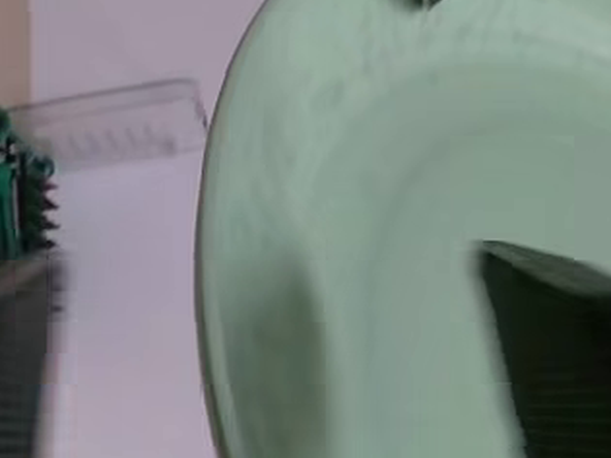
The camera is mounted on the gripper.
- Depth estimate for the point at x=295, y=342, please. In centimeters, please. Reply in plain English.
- The point at x=295, y=342 has a depth from the camera of 11.2 centimeters.
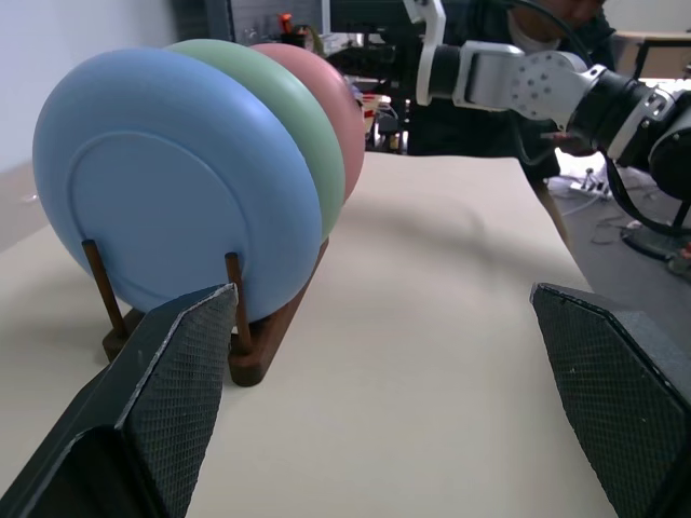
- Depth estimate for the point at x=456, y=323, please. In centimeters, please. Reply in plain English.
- The point at x=456, y=323 has a depth from the camera of 34.4 centimeters.
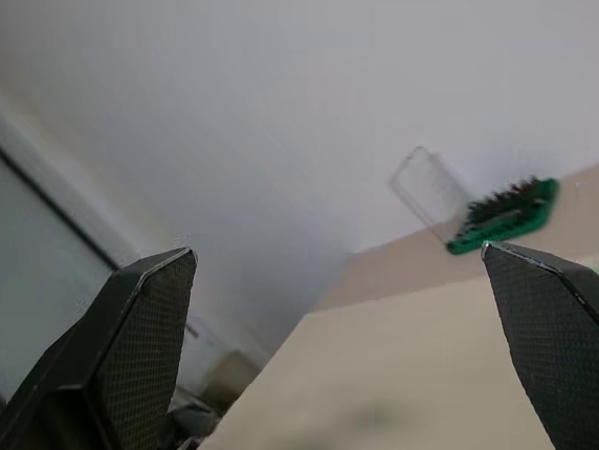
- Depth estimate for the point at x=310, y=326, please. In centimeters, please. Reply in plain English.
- The point at x=310, y=326 has a depth from the camera of 83.6 centimeters.
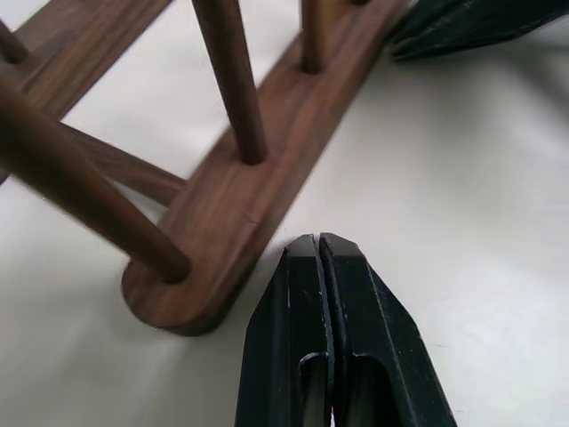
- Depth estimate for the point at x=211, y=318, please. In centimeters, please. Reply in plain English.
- The point at x=211, y=318 has a depth from the camera of 9.0 centimeters.
